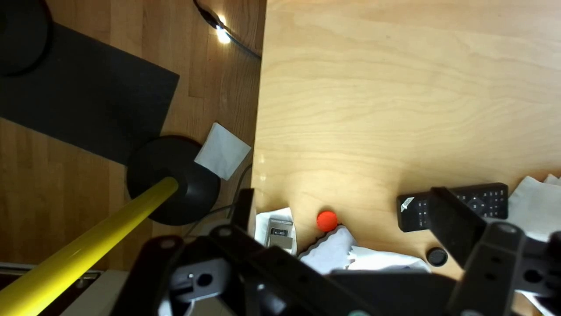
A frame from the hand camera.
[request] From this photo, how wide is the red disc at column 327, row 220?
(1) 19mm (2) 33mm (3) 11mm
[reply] (2)
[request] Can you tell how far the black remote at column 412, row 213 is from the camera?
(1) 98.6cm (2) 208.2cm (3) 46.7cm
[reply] (3)
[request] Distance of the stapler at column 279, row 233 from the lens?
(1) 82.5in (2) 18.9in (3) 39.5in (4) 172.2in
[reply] (2)
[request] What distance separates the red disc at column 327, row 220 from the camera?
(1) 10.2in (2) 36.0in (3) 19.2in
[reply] (3)
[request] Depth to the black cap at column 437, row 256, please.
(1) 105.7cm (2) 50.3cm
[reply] (2)
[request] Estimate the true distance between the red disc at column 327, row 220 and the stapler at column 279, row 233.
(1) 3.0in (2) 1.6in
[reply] (1)
